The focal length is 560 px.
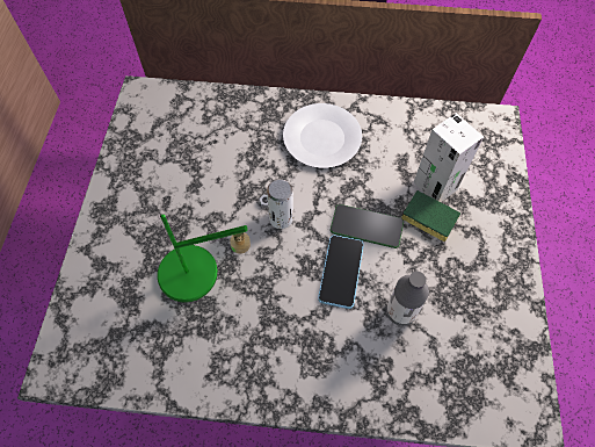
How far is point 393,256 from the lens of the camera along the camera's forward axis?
48.38 inches

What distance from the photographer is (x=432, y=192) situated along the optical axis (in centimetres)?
126.7

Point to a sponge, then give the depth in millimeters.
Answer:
[430,215], 1241 millimeters

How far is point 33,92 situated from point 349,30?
1.222 metres

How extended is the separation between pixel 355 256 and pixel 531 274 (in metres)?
0.377

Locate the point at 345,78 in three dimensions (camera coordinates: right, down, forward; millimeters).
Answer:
(136, -413, 1572)

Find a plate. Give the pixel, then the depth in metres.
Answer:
[323,135], 1.368 metres

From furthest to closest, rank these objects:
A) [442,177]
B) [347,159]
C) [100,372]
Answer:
[347,159], [442,177], [100,372]

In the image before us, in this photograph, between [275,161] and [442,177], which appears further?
[275,161]

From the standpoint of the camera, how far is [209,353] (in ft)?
3.720

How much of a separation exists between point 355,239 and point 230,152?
14.69 inches

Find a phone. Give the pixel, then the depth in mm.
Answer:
(341,272), 1203 mm

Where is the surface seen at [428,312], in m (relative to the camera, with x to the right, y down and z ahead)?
(0.270, 0.183, 1.172)

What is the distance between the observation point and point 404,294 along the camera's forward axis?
41.02 inches

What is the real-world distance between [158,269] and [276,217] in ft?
0.898

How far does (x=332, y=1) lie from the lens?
1343 mm

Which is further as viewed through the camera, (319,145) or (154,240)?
(319,145)

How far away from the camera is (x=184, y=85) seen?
1.443m

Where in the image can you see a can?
(280, 203)

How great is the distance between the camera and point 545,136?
2.122 metres

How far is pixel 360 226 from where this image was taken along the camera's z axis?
1251 millimetres
